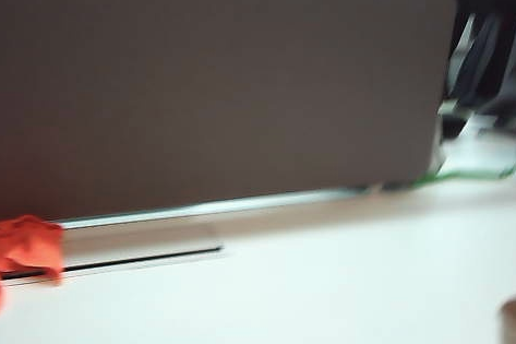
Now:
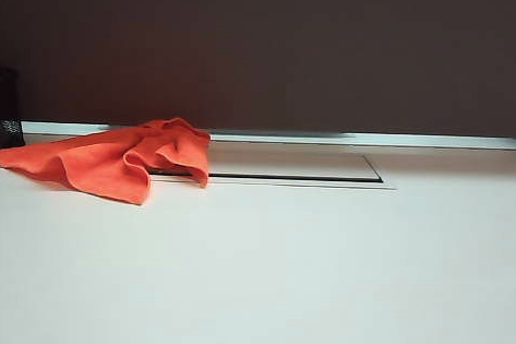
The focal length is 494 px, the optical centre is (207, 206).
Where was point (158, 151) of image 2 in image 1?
[8, 254]
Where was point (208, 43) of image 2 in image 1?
[47, 143]
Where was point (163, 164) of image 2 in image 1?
[14, 267]
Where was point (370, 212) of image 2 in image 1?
[212, 283]
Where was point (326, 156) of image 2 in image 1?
[175, 230]
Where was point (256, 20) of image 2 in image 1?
[90, 119]
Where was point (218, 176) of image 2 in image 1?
[72, 269]
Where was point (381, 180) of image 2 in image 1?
[221, 248]
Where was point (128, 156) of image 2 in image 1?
out of view
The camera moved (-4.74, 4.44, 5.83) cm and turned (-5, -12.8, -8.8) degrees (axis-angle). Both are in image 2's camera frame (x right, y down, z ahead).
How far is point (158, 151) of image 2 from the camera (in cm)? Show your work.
In image 1: (8, 254)
Lens distortion: small
With the camera's turn undone = (8, 254) rotated by (5, 12.8, 8.8) degrees = (126, 188)
Shift in y = 188 - 151 = 37 px
Pixels from centre = 188 - 206 = -18 px
Depth = (focal length · move down - pixels from centre · move ahead) / shift = (494 · 4.44 - (-18) · 5.83) / 37 = (2193.36 - (-104.94)) / 37 = 2298.3 / 37 = 62.1 cm
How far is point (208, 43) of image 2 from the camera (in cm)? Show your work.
In image 1: (47, 143)
Lens distortion: small
With the camera's turn undone = (47, 143) rotated by (5, 12.8, 8.8) degrees = (175, 87)
Shift in y = 87 - 43 = 44 px
Pixels from centre = 87 - 206 = -119 px
Depth = (focal length · move down - pixels from centre · move ahead) / shift = (494 · 4.44 - (-119) · 5.83) / 44 = (2193.36 - (-693.77)) / 44 = 2887.13 / 44 = 65.6 cm
